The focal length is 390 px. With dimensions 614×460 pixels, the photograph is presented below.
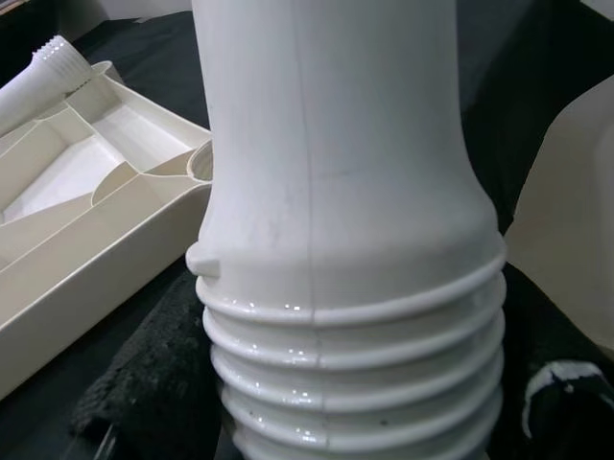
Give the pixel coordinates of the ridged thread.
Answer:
[354, 382]

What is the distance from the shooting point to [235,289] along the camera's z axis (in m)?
0.060

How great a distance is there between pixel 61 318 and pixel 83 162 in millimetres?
207

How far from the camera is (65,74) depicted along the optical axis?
43.0 cm

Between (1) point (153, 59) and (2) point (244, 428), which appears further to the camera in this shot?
(1) point (153, 59)

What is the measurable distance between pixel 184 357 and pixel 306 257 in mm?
26

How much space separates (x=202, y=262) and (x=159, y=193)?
0.643 feet

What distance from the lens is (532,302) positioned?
66 millimetres

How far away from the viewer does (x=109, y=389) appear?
56 millimetres

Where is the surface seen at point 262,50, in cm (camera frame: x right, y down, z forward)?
(-0.6, -2.6, 5.5)

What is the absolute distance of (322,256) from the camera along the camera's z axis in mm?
55

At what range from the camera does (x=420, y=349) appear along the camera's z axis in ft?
0.181

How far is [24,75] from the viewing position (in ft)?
1.359

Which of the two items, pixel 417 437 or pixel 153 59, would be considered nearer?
pixel 417 437

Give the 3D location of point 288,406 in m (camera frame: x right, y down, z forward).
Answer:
(-0.003, 0.025, 0.057)

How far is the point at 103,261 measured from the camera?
8.01 inches

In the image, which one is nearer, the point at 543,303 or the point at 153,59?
the point at 543,303

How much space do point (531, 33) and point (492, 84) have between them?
79 mm
